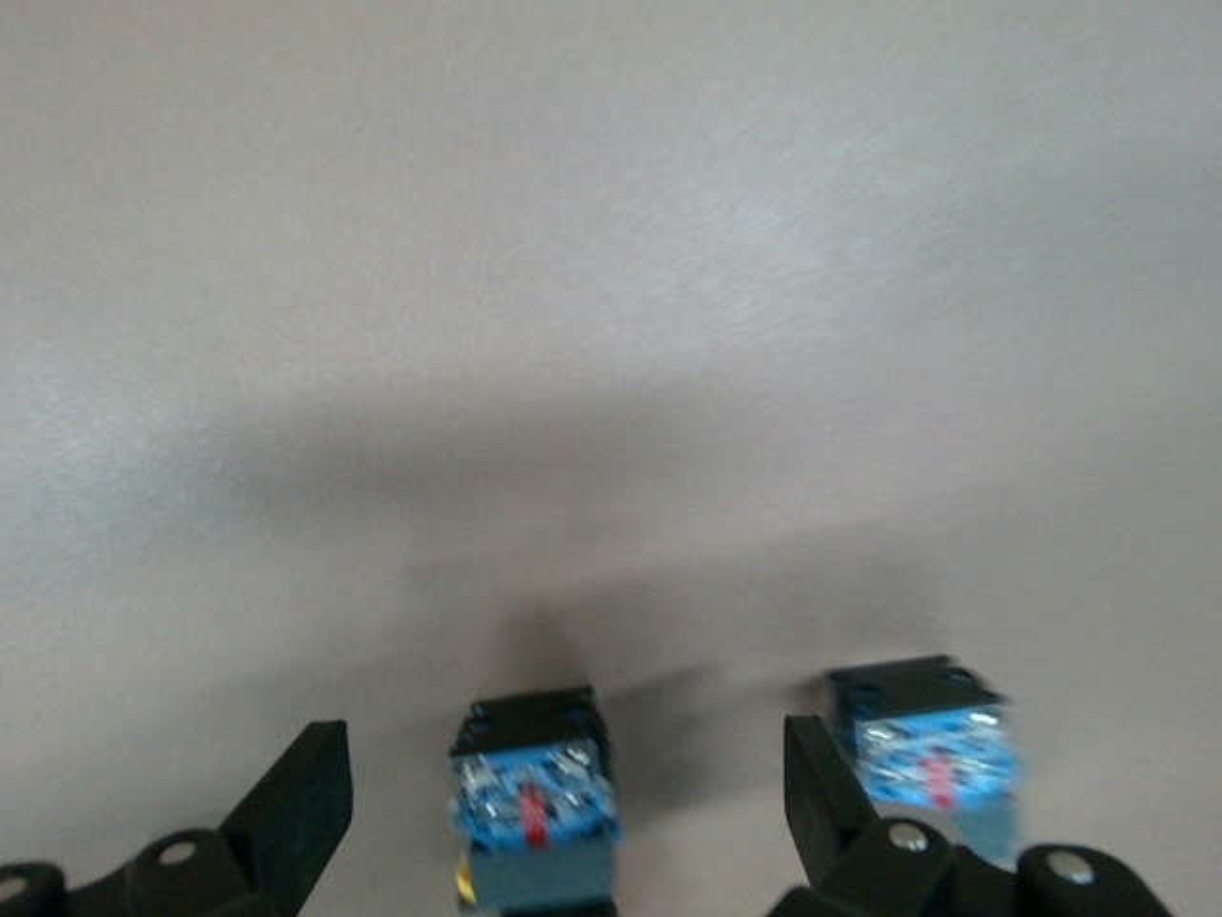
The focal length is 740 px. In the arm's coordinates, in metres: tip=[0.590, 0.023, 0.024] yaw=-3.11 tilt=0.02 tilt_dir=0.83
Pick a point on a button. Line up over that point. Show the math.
Button: pixel (539, 803)
Spot straight below the gripper: (566, 730)
Offset right in the picture ≈ -0.005 m
Offset up in the picture ≈ -0.011 m
Picture right, in the arm's axes = (cos(yaw), sin(yaw)) = (cos(-3.11), sin(-3.11)) = (-1.000, -0.032)
Picture up, in the arm's axes = (-sin(yaw), cos(yaw)) = (0.032, -1.000)
Move = offset right × picture right + offset up × picture up = -0.005 × (-1.000, -0.032) + (-0.011) × (0.032, -1.000) = (0.005, 0.011) m
Goal = tip + move = (0.590, 0.023) + (0.005, 0.011) = (0.595, 0.034) m
Distance to move = √(0.005² + 0.011²) = 0.012 m
Lined up already (within 0.02 m)? 0.012 < 0.02, so yes
